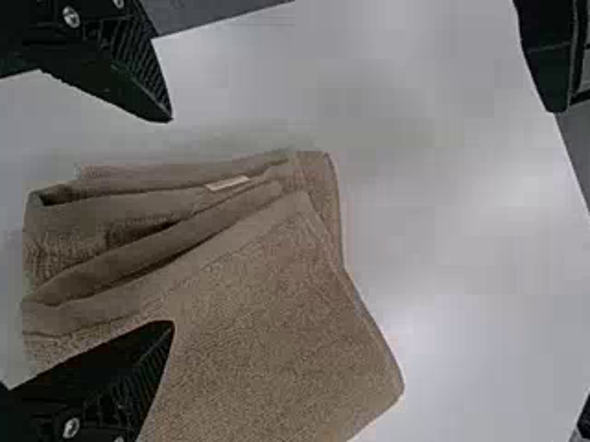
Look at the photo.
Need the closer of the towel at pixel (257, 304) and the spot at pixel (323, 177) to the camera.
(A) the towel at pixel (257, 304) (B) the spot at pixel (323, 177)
A
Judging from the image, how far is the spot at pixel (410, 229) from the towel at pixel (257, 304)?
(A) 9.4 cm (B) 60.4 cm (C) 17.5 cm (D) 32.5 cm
C
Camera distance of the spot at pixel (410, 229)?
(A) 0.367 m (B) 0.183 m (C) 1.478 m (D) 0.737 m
A
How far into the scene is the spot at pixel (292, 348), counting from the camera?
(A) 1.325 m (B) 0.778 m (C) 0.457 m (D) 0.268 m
D
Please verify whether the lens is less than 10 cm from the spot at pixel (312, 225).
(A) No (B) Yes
A
